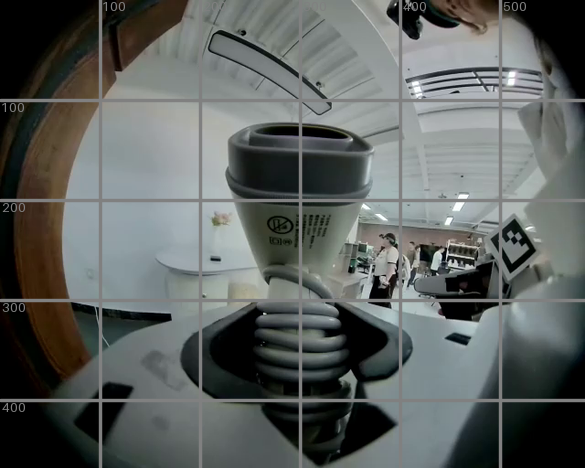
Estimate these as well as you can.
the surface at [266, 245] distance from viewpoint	9 centimeters.
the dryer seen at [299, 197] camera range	6 centimeters.
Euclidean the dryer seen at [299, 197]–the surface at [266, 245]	4 centimeters.
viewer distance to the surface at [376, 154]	206 centimeters.
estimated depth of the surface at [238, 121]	110 centimeters.
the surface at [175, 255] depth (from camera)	65 centimeters.
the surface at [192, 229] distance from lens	100 centimeters.
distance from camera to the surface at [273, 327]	8 centimeters.
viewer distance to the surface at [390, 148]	178 centimeters.
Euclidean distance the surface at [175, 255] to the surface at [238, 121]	134 centimeters.
